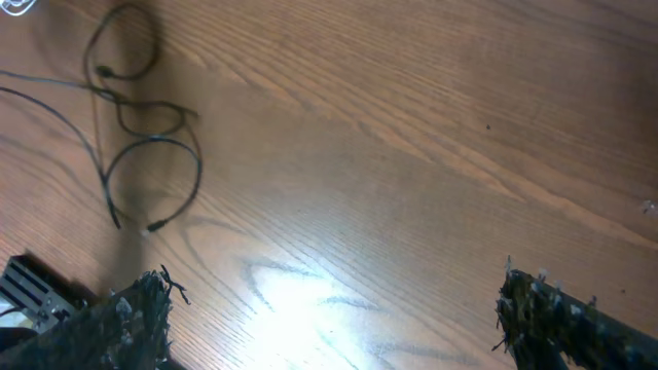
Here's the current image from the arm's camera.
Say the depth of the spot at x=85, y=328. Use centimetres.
Somewhere near 6.6 centimetres.

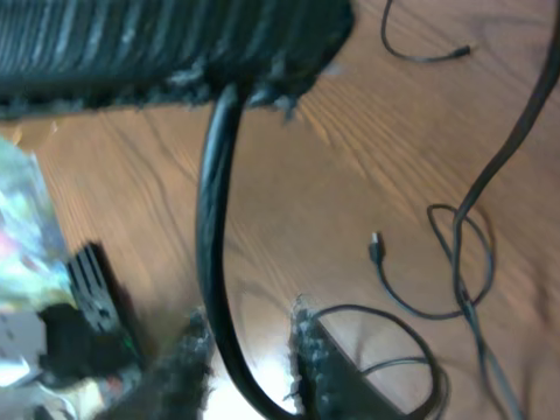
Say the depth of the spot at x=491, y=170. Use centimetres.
Somewhere near 44.8 centimetres.

